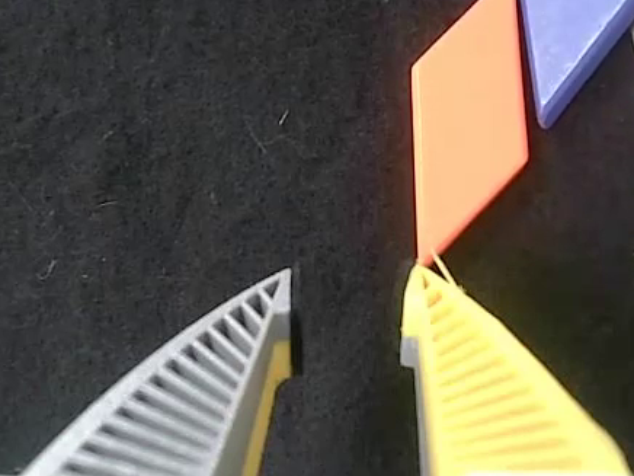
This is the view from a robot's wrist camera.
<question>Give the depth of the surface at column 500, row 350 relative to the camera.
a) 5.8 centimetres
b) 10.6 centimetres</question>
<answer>b</answer>
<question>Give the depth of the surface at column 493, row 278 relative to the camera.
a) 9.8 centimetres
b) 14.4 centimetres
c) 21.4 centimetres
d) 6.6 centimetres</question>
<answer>b</answer>
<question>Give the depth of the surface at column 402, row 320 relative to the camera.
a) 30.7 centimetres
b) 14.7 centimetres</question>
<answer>b</answer>
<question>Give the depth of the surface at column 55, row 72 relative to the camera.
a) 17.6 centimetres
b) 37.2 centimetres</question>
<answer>a</answer>
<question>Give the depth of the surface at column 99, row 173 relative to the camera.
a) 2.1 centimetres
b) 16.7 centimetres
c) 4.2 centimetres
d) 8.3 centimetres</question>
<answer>b</answer>
